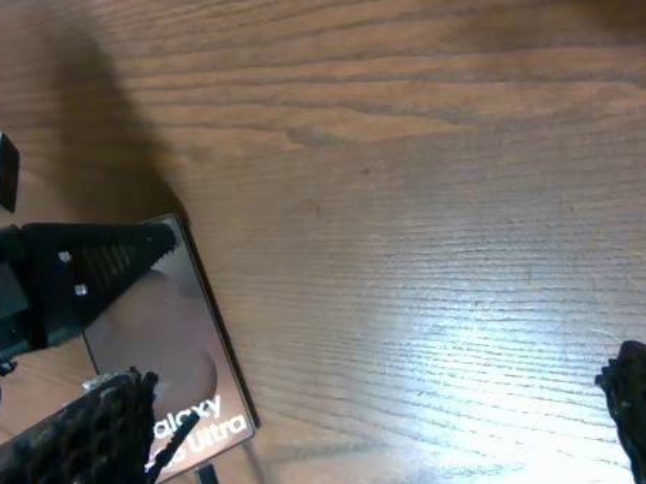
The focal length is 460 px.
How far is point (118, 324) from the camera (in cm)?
30.3
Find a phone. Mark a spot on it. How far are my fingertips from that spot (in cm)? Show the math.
Where the fingertips would meet: at (363, 400), depth: about 9.5 cm
Phone: at (156, 333), depth: about 30.7 cm
Ahead = object depth - fingertip depth = 30.7 - 9.5 = 21.2 cm
Right of the fingertips: about -13.9 cm
Down from the fingertips: about 3.4 cm
Total distance = sqrt(ahead^2 + right^2 + down^2) = sqrt(21.2^2 + (-13.9)^2 + 3.4^2) = 25.6 cm
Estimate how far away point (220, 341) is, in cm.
31.1
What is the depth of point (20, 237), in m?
0.24
